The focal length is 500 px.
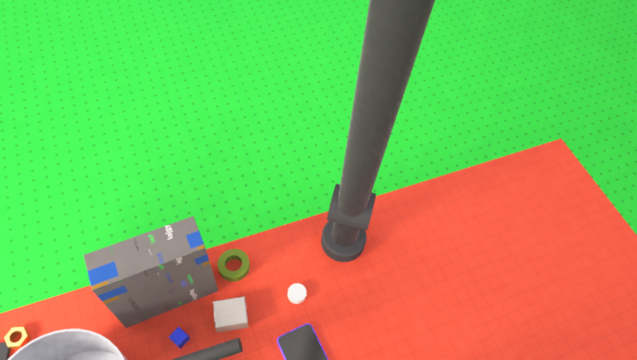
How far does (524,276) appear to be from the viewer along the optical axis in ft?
3.243

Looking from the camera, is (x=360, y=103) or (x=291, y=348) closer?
(x=360, y=103)

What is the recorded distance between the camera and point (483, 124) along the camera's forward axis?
2.017 meters

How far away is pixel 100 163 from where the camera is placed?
1805 mm

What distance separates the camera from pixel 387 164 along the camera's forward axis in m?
1.883

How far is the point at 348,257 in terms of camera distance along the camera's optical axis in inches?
37.71

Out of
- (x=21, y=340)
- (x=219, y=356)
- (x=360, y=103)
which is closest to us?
(x=360, y=103)

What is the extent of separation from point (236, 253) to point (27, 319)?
37.7 centimetres

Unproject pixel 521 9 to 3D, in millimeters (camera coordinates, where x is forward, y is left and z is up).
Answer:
(2421, -978, 822)

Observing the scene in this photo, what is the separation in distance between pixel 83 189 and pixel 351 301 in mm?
1205

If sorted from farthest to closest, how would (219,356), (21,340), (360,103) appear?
(21,340), (219,356), (360,103)

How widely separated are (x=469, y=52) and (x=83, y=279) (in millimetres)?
1787

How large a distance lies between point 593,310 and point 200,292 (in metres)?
0.739

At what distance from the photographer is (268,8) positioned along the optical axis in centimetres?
230.6

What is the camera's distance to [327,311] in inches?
36.43

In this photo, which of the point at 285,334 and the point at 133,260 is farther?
the point at 285,334

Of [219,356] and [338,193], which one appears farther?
[338,193]

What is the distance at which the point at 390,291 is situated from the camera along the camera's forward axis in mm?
954

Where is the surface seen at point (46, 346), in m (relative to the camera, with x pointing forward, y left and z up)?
(0.785, 0.423, -0.259)

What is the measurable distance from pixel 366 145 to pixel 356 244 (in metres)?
0.402

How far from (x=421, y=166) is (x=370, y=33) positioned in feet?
4.937

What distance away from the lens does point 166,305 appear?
88.2cm

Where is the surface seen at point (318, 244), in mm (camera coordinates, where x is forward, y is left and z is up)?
(997, 1, -127)
